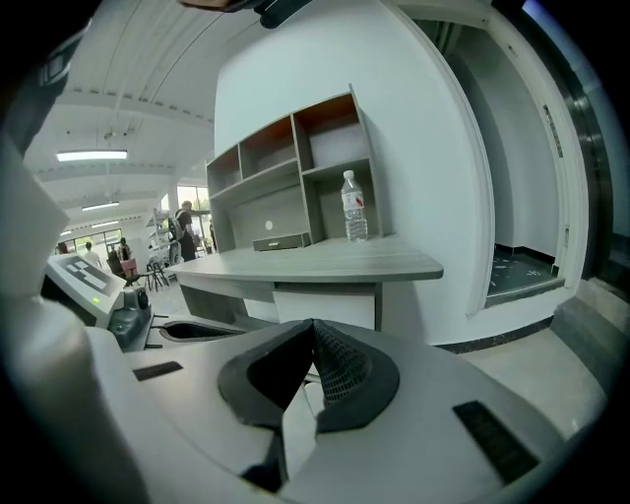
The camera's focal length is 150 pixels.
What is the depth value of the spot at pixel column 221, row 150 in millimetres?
823
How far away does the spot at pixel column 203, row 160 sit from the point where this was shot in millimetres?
2542
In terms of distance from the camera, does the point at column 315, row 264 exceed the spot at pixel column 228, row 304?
nope
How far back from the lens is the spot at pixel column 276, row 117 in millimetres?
636
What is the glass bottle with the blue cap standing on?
The bottle's cap is white, not blue; it's standing on the desk.
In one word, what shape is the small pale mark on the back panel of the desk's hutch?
Round
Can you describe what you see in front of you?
A grey desk with a shelf hutch stands against a pale wall beside a doorway, with people in the open room to the left and my gripper in the foreground.
